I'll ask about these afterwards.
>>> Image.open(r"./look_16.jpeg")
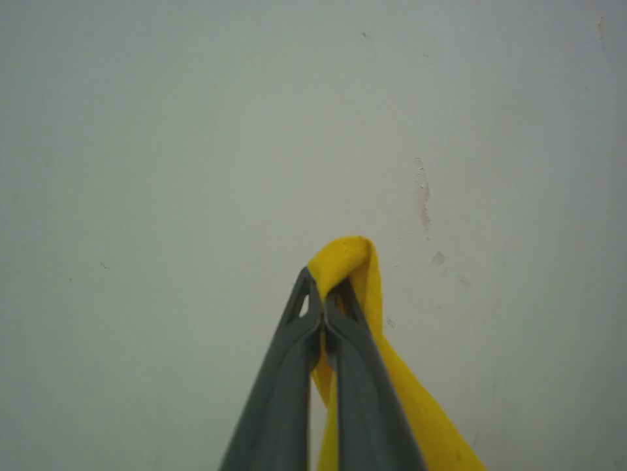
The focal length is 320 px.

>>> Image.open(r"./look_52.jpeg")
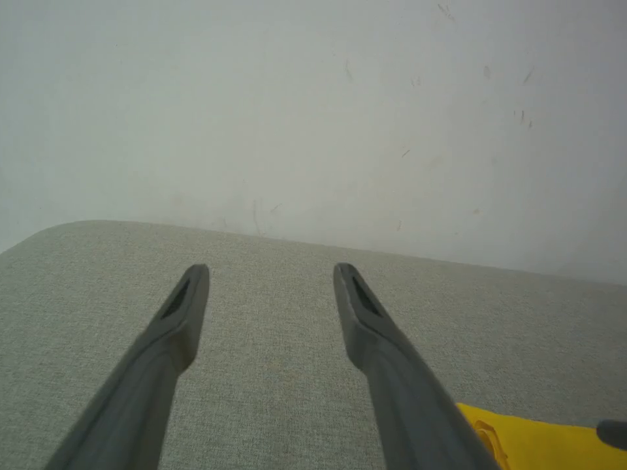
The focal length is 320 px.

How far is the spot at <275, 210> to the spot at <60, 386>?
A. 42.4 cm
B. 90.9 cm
A.
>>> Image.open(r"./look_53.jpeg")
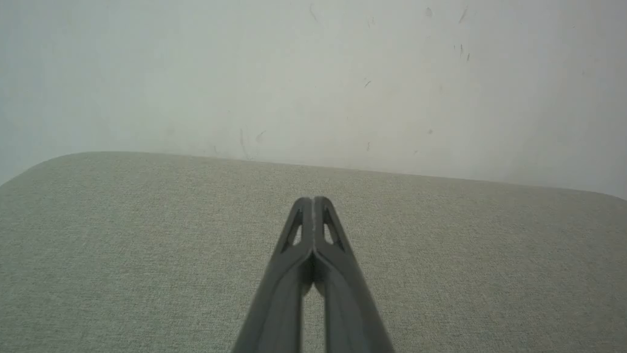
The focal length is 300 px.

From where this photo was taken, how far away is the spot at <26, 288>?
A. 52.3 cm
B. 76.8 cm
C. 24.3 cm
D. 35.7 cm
C.
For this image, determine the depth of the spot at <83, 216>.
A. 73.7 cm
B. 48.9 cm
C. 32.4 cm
C.
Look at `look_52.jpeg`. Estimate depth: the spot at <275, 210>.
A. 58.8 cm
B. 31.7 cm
A.
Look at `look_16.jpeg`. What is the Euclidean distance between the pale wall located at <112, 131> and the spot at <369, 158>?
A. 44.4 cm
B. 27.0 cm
B.
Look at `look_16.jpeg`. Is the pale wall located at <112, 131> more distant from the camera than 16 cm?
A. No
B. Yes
B.
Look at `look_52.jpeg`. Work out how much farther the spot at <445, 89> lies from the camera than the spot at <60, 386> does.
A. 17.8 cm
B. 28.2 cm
B.
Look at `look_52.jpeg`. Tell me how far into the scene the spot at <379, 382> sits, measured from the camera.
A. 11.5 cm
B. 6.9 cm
B.
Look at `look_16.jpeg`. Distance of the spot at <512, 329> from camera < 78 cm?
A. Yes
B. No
A.
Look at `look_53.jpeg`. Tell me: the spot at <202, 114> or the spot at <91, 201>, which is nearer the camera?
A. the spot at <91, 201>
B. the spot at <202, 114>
A.
